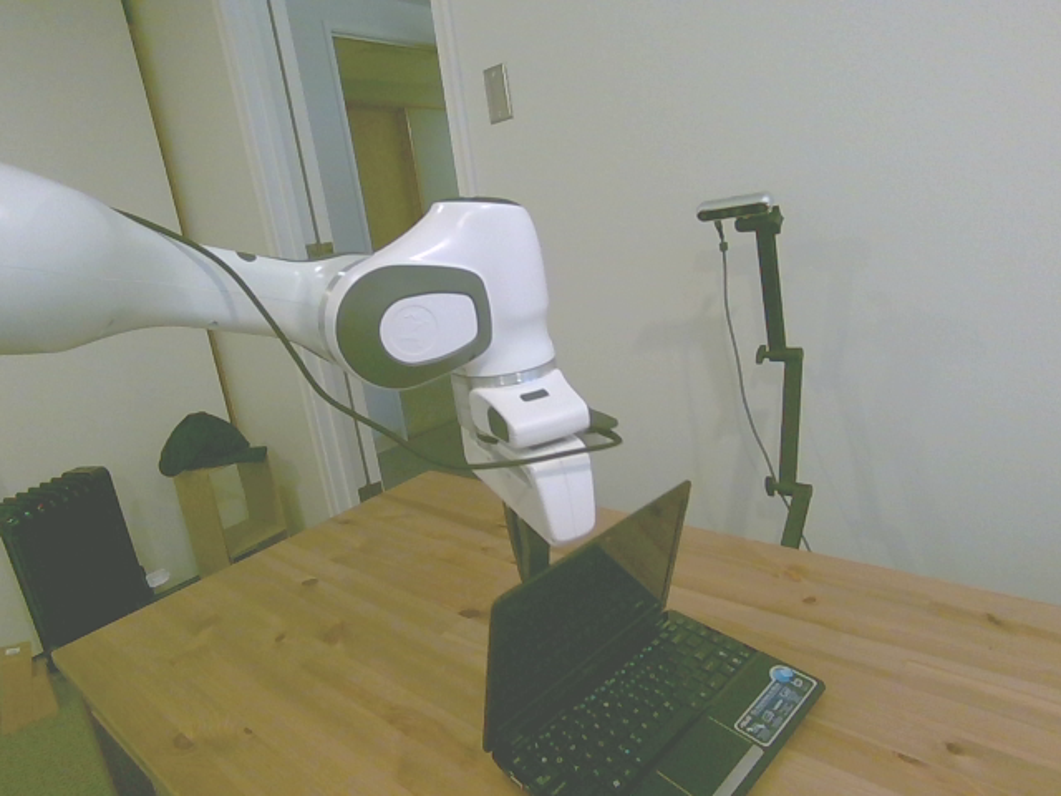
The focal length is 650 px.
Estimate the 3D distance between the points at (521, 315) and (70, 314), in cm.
27.6
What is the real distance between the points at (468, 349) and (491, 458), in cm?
14.0
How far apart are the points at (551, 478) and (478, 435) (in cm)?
9.9
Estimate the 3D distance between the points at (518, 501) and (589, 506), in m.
0.07
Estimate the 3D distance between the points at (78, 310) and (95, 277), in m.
0.02
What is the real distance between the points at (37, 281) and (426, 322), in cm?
21.0
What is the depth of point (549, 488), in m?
0.46
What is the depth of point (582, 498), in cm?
47.2
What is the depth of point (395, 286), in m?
0.42
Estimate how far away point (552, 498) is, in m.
0.46
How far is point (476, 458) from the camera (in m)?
0.61
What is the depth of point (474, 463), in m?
0.61
